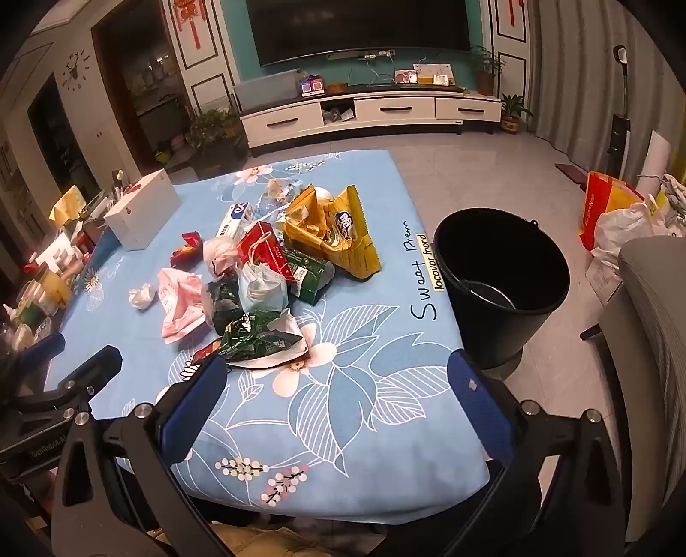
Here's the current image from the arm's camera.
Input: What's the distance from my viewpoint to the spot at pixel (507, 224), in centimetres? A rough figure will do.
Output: Its depth is about 39 cm.
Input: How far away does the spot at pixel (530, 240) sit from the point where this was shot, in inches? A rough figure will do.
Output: Roughly 14 in from the viewpoint.
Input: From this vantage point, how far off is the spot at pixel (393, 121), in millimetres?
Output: The depth is 1686 mm.
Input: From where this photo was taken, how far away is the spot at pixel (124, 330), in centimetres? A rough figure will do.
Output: Around 34 cm.
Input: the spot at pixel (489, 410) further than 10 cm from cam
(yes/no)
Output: No
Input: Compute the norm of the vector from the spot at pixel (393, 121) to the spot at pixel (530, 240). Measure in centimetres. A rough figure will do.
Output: Around 172 cm.
